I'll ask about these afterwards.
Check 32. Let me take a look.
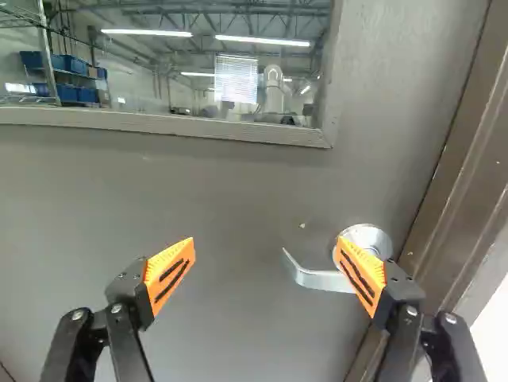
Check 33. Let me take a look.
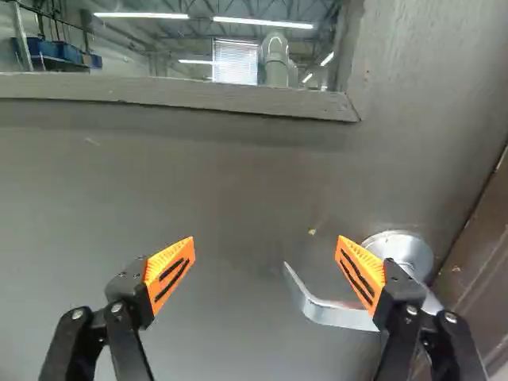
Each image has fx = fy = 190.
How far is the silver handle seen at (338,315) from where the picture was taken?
157 millimetres.
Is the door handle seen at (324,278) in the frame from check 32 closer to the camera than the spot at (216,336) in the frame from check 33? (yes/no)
Yes.
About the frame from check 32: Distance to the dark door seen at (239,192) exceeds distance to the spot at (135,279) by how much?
149 millimetres.
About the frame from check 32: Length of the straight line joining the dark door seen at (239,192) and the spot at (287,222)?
83 millimetres.
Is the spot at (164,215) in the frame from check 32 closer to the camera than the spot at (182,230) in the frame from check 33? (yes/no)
No.
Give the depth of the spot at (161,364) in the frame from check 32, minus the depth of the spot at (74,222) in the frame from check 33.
184 millimetres.
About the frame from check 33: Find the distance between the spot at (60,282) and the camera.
255 millimetres.
